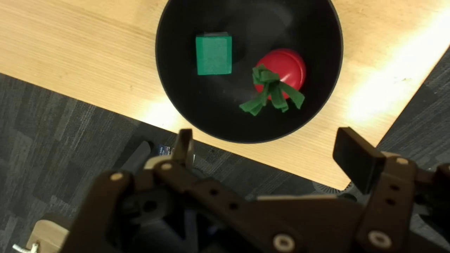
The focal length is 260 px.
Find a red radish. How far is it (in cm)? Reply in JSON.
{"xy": [283, 62], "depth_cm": 25.1}
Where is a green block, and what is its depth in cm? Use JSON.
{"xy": [213, 43], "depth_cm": 26.7}
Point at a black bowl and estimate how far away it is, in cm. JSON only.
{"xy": [269, 25], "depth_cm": 27.8}
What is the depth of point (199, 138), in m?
0.364
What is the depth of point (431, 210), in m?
0.115
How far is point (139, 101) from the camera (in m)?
0.351
